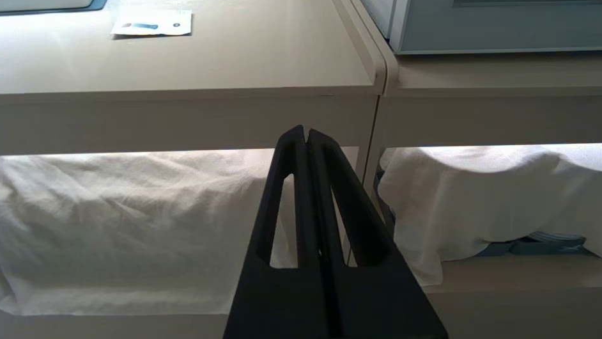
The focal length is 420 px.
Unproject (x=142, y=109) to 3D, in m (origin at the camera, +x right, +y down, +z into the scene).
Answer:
(-0.206, -0.078, 0.524)

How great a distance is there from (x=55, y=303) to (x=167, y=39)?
591mm

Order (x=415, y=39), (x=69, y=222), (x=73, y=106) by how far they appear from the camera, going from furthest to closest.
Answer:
(x=69, y=222)
(x=415, y=39)
(x=73, y=106)

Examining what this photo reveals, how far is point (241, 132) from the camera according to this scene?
563mm

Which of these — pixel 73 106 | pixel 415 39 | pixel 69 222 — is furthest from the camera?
pixel 69 222

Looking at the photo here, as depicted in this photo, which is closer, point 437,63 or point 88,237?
point 437,63

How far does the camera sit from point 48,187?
2.635 ft

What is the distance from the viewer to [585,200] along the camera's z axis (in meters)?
0.862

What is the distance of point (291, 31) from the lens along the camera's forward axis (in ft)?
2.177

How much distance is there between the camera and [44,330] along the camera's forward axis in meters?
0.841

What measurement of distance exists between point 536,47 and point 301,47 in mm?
330

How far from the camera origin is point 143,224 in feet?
2.648

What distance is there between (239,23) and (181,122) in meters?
0.240

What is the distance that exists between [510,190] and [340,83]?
1.663 feet

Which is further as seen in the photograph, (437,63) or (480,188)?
(480,188)

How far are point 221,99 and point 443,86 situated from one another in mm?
288

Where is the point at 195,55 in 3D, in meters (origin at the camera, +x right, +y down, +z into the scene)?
(-0.154, -0.164, 0.587)

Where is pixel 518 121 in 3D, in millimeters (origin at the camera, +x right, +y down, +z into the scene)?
(301, -67, 601)

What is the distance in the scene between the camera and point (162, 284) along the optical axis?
848 mm

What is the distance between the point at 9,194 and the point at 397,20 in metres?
0.789

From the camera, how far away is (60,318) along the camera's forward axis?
816mm

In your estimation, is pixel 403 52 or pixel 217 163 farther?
pixel 217 163

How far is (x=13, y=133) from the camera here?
526mm
